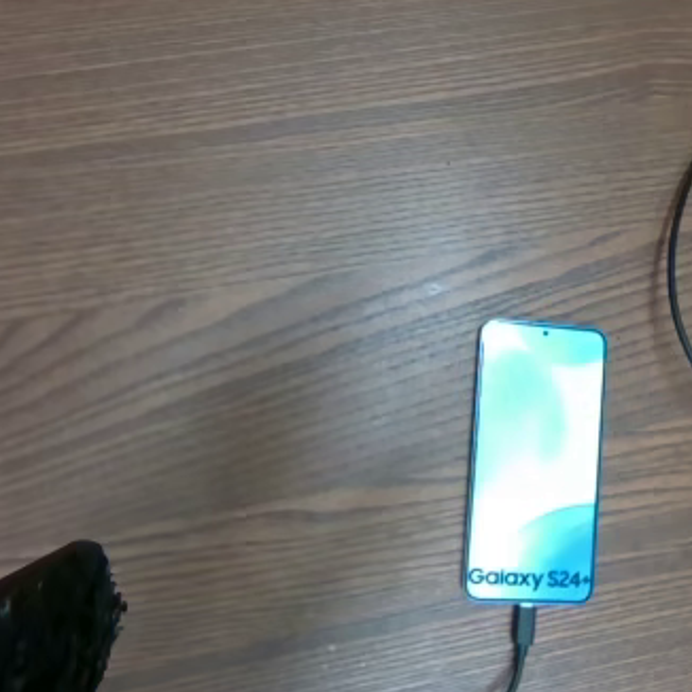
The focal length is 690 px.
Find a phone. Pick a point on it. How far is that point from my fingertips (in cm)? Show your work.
Where the fingertips would meet: pixel (444, 582), depth ≈ 9.5 cm
Phone: pixel (542, 359), depth ≈ 39.9 cm
Ahead = object depth − fingertip depth = 39.9 − 9.5 = 30.4 cm
Right of the fingertips ≈ 5.3 cm
Down from the fingertips ≈ -2.2 cm
Total distance = √(ahead² + right² + down²) = √(30.4² + 5.3² + (-2.2)²) = 30.9 cm
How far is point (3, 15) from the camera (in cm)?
37.5
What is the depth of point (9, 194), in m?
0.369
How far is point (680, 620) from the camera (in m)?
0.409
